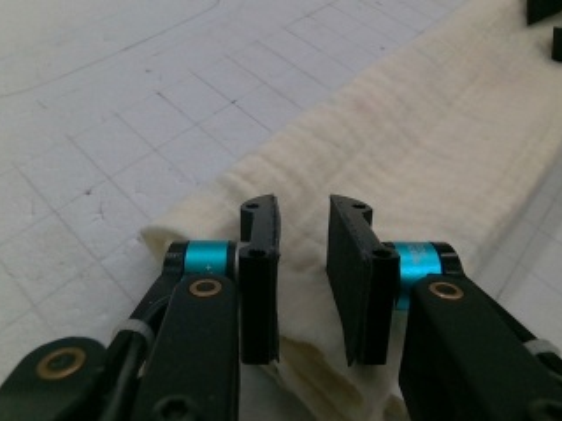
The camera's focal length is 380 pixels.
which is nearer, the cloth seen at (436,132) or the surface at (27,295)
the surface at (27,295)
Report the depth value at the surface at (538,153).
15.2 cm
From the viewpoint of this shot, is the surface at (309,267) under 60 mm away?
no
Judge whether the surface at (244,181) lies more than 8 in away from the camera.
no
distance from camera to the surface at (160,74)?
16.2 cm
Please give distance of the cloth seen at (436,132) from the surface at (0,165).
16.4 cm
